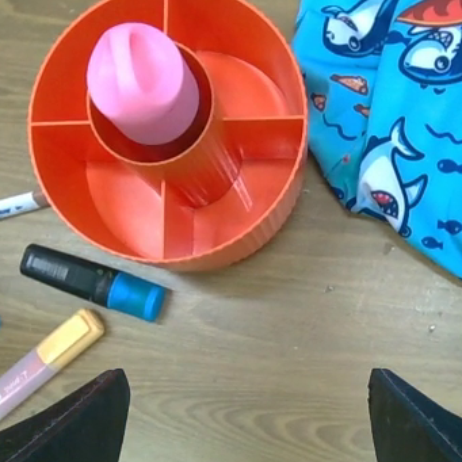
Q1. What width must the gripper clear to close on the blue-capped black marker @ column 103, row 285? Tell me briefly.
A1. roughly 2.5 cm

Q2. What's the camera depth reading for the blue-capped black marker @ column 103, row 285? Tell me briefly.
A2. 35.8 cm, roughly.

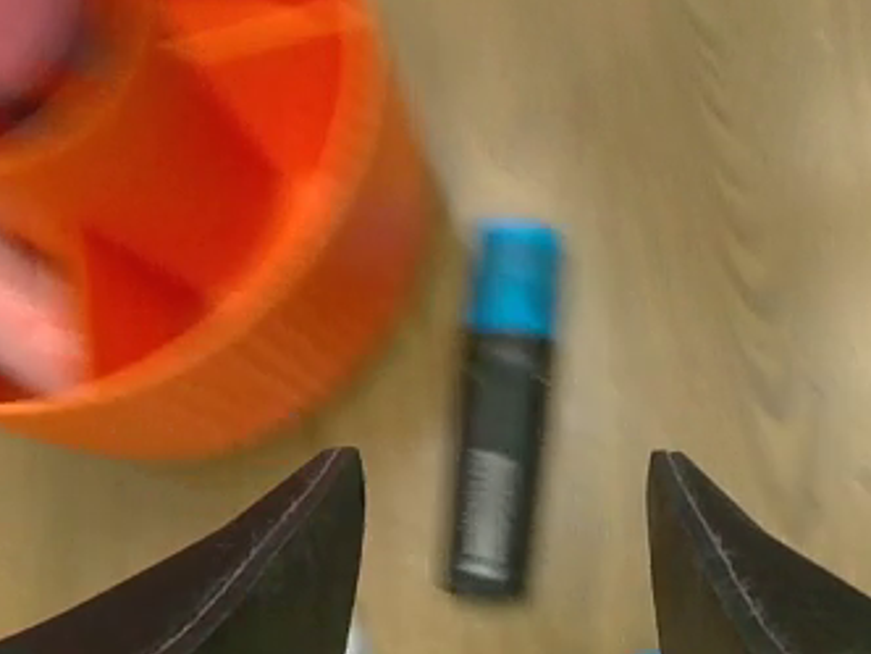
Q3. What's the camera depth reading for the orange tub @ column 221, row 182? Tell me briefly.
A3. 25.8 cm, roughly.

